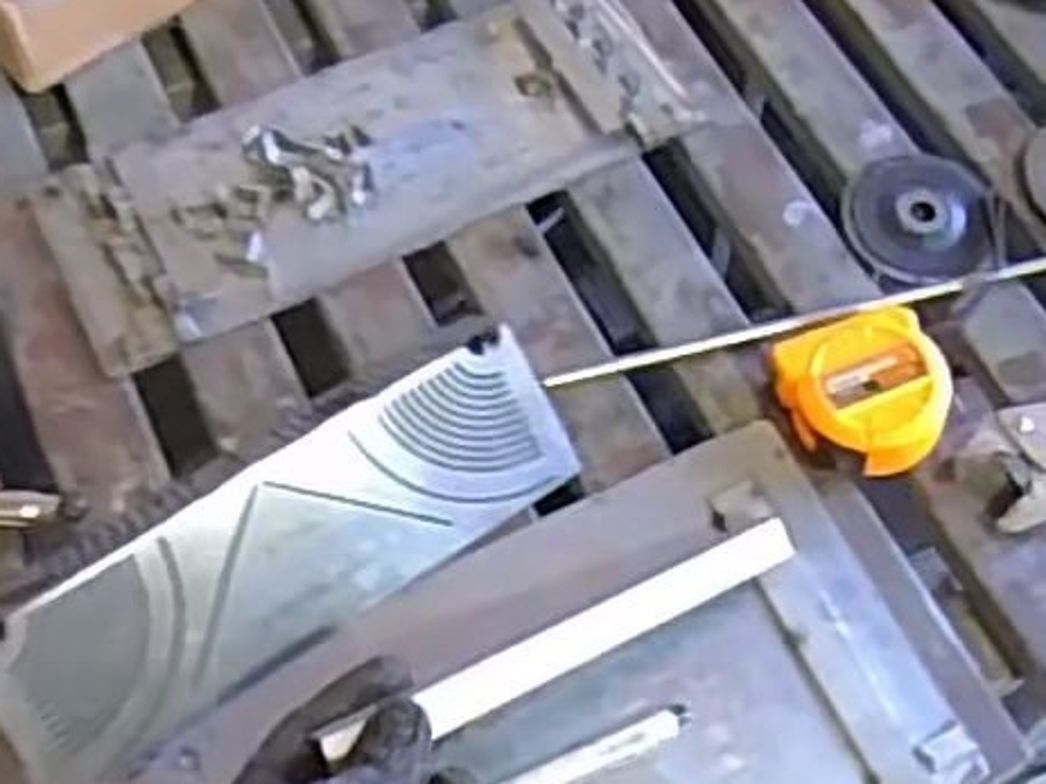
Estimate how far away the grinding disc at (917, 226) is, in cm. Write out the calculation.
Edge pixels: (839, 218), (991, 218)
Physical size ≈ 8.6 cm
Apparent size = 991 - 839 = 152 px
Focal length ≈ 1390 px
Distance = focal length * physical size / apparent size = 1390 * 8.6 / 152 = 78.6 cm
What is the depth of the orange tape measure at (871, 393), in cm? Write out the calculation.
Edge pixels: (773, 389), (953, 389)
Physical size ≈ 9.2 cm
Apparent size = 953 - 773 = 180 px
Distance = focal length * physical size / apparent size = 1390 * 9.2 / 180 = 71.0 cm
